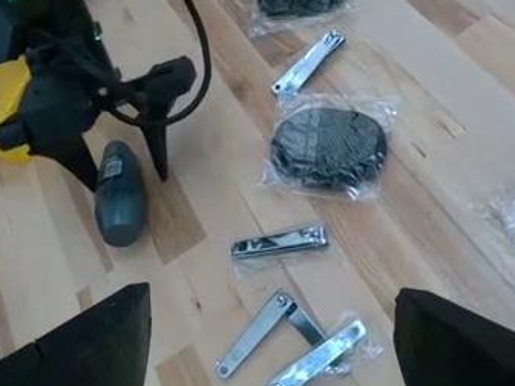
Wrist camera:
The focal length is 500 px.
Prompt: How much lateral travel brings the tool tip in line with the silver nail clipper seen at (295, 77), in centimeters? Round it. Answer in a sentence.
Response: The off-center distance of the silver nail clipper seen at (295, 77) from the gripper centerline is 5 centimeters right.

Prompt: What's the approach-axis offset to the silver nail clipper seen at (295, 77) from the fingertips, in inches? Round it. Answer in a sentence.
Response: The remaining forward travel before the fingers are even with the silver nail clipper seen at (295, 77) is 14 inches.

